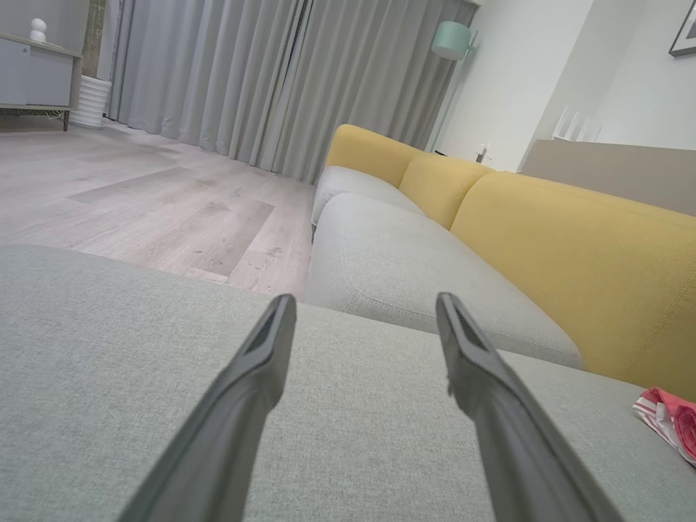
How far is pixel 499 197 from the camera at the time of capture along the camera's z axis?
1361 millimetres

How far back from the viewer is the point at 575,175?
1417 millimetres

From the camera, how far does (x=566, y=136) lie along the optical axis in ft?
5.58

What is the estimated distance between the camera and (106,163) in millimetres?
2000

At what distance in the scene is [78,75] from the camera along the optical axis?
2.32 metres

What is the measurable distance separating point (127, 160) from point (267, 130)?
153.4 centimetres

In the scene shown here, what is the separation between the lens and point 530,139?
1.79 meters

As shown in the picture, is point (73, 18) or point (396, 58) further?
point (396, 58)

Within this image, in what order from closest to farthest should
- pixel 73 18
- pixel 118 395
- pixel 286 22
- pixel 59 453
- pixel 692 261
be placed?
pixel 59 453, pixel 118 395, pixel 692 261, pixel 73 18, pixel 286 22

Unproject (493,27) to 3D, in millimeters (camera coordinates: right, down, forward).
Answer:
(1136, -1829, 2751)

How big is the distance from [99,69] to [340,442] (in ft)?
12.09

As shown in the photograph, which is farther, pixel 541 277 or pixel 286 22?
pixel 286 22

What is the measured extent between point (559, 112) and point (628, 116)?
30.2cm

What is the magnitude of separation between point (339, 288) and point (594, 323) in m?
0.59

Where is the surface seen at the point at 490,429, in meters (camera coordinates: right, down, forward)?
(0.029, 0.034, 0.069)

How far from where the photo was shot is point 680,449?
359 millimetres

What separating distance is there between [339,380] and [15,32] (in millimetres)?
3068

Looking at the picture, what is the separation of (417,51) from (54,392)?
381.4 cm

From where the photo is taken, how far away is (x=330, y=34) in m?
3.23

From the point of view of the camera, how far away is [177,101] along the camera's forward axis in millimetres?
3327

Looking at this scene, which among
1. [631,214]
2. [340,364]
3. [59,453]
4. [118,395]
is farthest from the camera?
[631,214]

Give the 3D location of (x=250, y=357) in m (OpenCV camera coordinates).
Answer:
(-0.022, 0.022, 0.081)

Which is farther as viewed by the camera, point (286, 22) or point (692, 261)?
point (286, 22)
